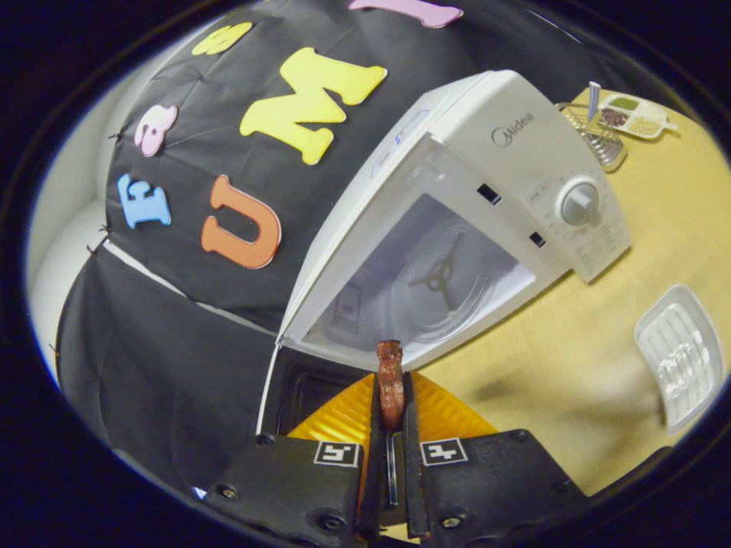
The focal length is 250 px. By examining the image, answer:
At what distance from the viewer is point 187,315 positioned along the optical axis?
2.266ft

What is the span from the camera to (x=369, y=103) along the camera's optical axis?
46.3 cm

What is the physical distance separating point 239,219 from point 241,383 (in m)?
0.71

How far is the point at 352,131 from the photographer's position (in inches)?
20.44

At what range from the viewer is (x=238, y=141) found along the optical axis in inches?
20.61

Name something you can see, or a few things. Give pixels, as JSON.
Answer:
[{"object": "white tray", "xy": [681, 357]}]

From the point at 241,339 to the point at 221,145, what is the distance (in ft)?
2.35

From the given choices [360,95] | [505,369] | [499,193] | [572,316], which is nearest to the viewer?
[499,193]

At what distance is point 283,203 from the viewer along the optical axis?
2.053 ft

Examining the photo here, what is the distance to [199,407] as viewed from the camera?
706mm

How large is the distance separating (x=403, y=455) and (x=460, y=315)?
0.27 m

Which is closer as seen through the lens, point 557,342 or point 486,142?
point 486,142

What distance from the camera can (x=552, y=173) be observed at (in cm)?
10.2

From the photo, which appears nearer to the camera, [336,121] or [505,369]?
[505,369]

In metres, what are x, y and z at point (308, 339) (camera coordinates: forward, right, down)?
(0.309, -0.077, 0.098)

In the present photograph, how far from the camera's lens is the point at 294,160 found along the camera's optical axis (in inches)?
22.43

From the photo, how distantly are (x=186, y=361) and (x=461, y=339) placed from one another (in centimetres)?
102.8

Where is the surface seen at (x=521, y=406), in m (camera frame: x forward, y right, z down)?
(0.191, 0.170, 0.168)
